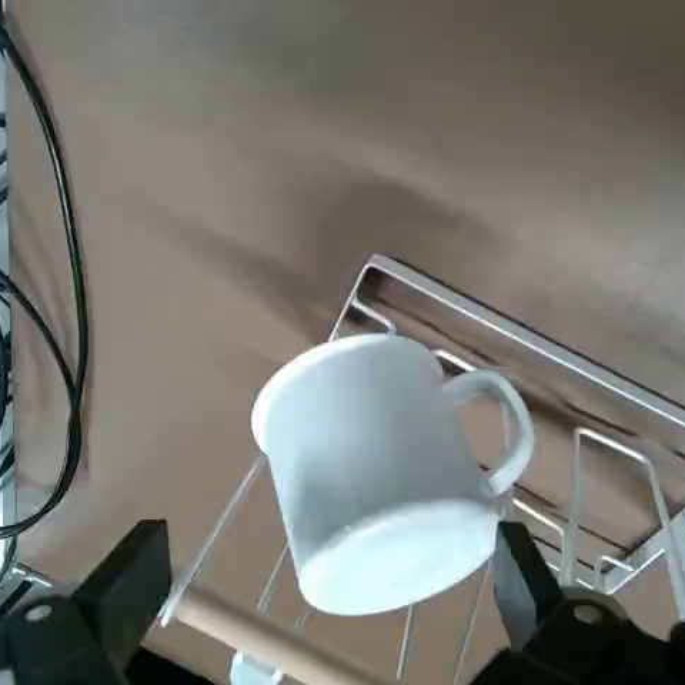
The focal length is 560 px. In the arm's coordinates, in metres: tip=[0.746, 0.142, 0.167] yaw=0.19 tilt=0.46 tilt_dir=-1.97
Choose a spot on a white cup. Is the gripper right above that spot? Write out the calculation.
White cup: at (384, 478)
Spot straight below the gripper: (335, 529)
Error right in the picture ~ 0.011 m
Error up in the picture ~ 0.011 m
Picture right, in the arm's axes = (cos(yaw), sin(yaw)) = (cos(0.19), sin(0.19)) = (0.982, 0.189)
Picture up, in the arm's axes = (-sin(yaw), cos(yaw)) = (-0.189, 0.982)
Move = error right * picture right + error up * picture up = 0.011 * (0.982, 0.189) + 0.011 * (-0.189, 0.982) = (0.009, 0.013) m
Target = tip + move = (0.746, 0.142) + (0.009, 0.013) = (0.755, 0.155) m
Distance to move = sqrt(0.009**2 + 0.013**2) = 0.016 m
Lined up (within 0.02 m)? 0.016 < 0.02, so yes
